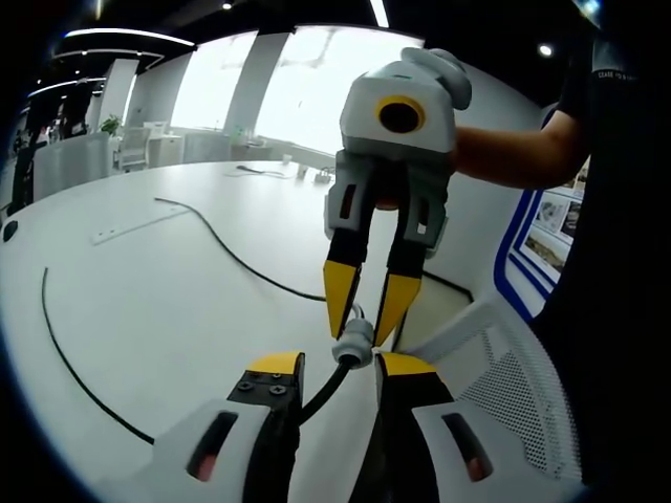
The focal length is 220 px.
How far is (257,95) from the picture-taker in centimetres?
242.2

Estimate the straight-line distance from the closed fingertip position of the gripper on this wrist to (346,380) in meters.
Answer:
0.16

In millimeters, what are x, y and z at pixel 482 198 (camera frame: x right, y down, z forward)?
(1583, -615, 2032)

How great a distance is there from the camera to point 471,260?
2301 millimetres

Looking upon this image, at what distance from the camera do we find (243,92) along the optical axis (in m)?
2.46

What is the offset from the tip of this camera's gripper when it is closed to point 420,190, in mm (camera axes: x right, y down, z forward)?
(54, -104, 30)

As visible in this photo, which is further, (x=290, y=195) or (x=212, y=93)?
(x=212, y=93)

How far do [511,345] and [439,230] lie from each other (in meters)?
0.18

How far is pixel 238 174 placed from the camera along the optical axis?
3.322 feet

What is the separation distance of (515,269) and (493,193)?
0.96 metres

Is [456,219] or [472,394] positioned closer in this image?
[472,394]

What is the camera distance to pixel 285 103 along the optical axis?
240.5 cm

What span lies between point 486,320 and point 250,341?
30.8 centimetres

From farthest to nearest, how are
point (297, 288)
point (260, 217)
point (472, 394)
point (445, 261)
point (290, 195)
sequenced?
point (445, 261) > point (290, 195) > point (260, 217) > point (297, 288) > point (472, 394)

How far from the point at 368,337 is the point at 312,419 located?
14.5 cm

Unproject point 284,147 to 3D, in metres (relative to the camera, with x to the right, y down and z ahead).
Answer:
(-0.711, -1.386, 2.578)

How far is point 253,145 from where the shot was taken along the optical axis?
2324 mm

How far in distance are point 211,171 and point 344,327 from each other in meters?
1.14

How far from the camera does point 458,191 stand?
2112 millimetres

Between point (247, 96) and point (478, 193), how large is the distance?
3.35 metres

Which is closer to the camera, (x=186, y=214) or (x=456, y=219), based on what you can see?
(x=186, y=214)

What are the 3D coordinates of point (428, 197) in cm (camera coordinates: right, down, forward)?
(6.2, -4.0, 14.4)

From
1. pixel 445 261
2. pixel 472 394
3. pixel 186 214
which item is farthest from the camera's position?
pixel 445 261

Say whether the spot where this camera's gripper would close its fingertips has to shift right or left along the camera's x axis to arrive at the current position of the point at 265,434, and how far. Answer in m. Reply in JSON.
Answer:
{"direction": "left", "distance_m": 0.025}

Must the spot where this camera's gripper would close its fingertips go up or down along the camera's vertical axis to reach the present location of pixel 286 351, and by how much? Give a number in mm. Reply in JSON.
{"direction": "down", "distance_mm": 66}

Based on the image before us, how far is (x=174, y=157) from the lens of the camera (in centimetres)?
250.4

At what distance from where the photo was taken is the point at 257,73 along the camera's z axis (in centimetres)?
229.5
